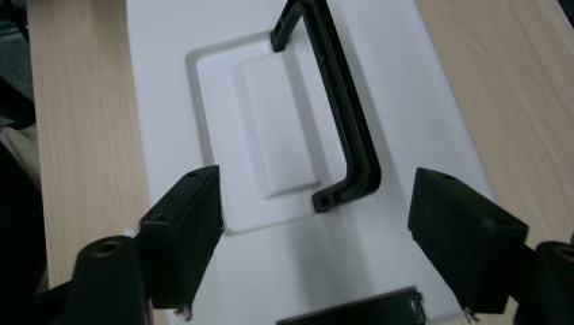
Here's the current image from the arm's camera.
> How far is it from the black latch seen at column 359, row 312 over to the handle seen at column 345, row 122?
8.9cm
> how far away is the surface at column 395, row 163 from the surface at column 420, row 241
6.5cm
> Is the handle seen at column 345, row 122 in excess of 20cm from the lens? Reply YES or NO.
NO
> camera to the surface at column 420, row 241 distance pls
9.4cm
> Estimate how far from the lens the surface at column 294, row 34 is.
17.2cm
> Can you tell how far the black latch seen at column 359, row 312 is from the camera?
13.7cm
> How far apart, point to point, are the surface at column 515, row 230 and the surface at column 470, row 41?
33.6cm
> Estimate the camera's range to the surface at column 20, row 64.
109.2cm
